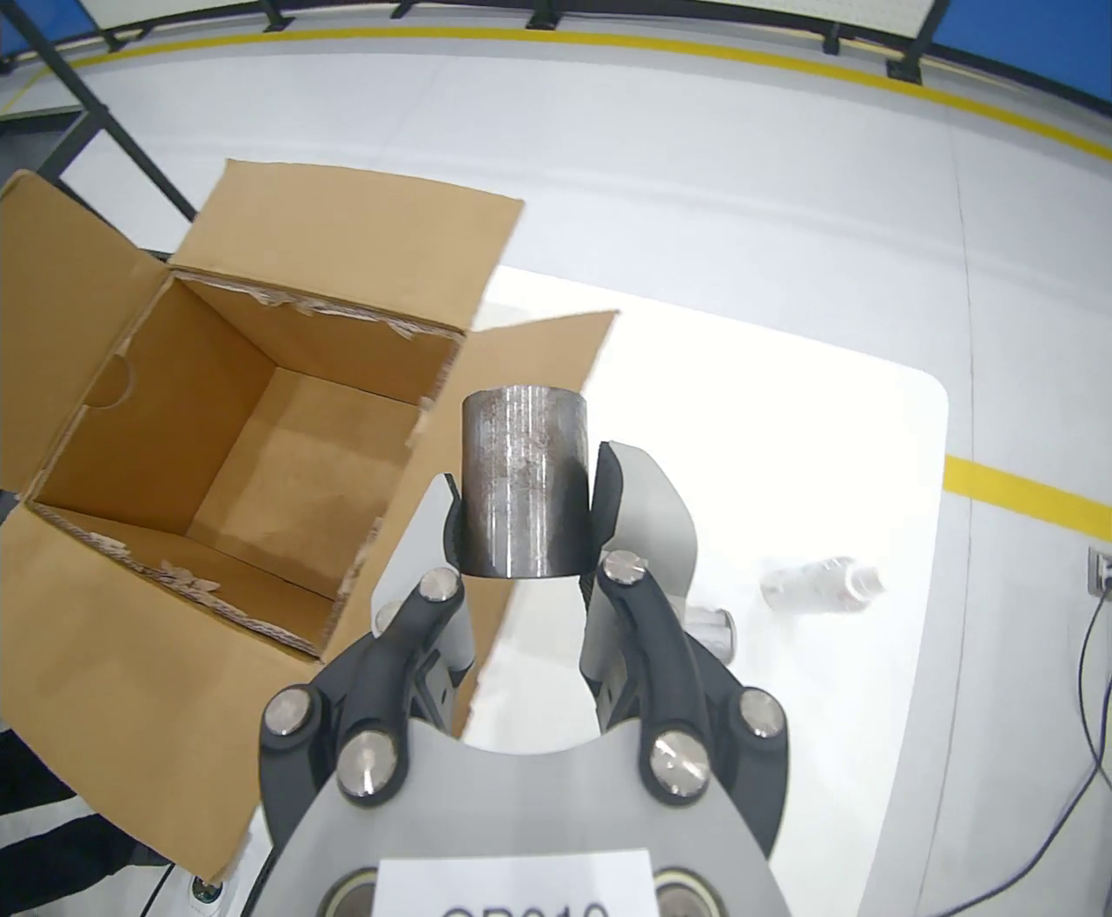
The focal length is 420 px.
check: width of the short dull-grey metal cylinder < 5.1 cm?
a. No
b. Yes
b
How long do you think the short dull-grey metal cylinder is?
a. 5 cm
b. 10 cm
a
